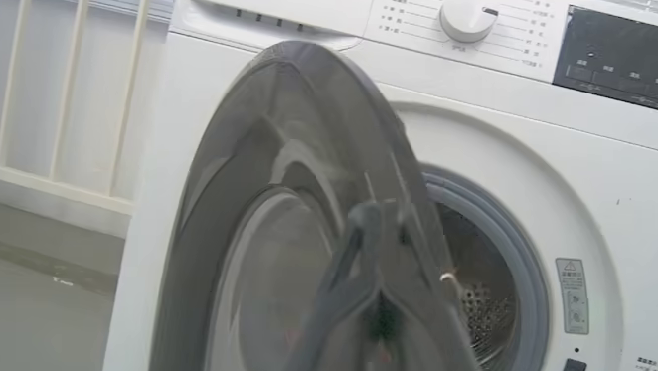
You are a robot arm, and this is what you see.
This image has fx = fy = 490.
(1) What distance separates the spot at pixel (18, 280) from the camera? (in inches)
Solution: About 47.6 inches.
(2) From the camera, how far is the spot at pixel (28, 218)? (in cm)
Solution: About 136.5 centimetres.
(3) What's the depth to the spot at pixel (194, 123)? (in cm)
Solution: About 50.5 centimetres.
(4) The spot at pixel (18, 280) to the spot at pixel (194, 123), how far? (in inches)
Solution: About 37.6 inches.
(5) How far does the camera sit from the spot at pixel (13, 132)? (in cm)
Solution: About 126.3 centimetres.
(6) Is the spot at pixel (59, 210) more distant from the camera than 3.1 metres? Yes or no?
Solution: No.
